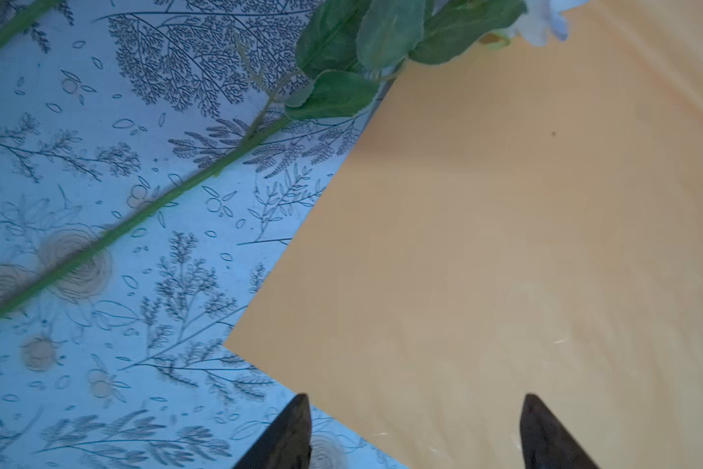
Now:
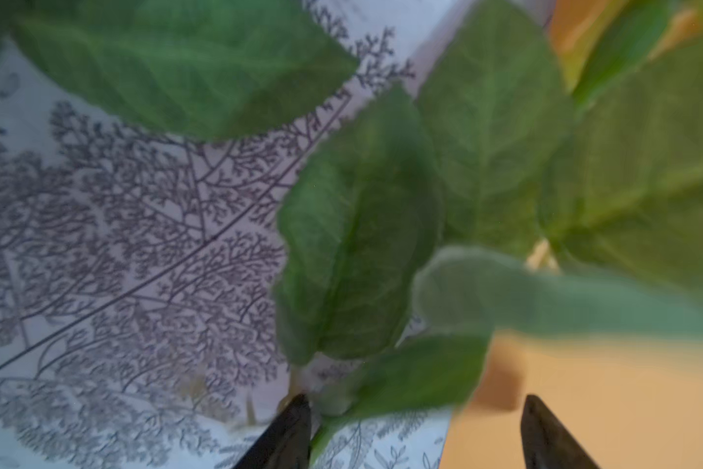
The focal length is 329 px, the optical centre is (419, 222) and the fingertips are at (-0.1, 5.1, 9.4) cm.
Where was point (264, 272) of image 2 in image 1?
[297, 39]
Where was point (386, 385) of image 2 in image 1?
[325, 100]
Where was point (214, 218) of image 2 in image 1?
[291, 6]
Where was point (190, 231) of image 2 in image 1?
[278, 5]
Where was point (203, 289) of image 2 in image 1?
[266, 31]
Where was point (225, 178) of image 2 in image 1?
out of view
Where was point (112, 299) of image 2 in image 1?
[224, 13]
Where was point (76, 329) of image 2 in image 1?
[196, 16]
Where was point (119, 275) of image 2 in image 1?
[234, 5]
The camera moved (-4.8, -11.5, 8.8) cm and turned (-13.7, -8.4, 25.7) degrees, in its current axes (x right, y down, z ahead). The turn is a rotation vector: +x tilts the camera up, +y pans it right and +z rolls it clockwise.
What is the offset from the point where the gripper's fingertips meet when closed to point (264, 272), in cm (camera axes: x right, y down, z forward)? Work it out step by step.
Match in image 1: (297, 39)
Lens distortion: small, but non-square pixels can throw off triangulation
Estimated depth ≈ 8.3 cm
Right of the camera = (x - centre x) * depth / focal length = (264 - 419) * 8.3 / 329 = -3.9 cm
Down from the camera = (y - centre y) * depth / focal length = (272 - 222) * 8.3 / 329 = 1.3 cm
Offset = (right, down, depth) - fingertips = (-3.9, 1.3, 8.3) - (-0.1, 5.1, 9.4) = (-3.8, -3.8, -1.1) cm
Between the fingers? no
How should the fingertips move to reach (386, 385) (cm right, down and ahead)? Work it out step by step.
Match in image 1: (325, 100)
Lens distortion: small, but non-square pixels can throw off triangulation
Estimated depth ≈ 9.2 cm
Right of the camera ≈ -0.9 cm
Down from the camera ≈ 4.2 cm
Offset = (right, down, depth) - fingertips = (-0.9, 4.2, 9.2) - (-0.1, 5.1, 9.4) = (-0.8, -0.9, -0.2) cm
Between the fingers? yes
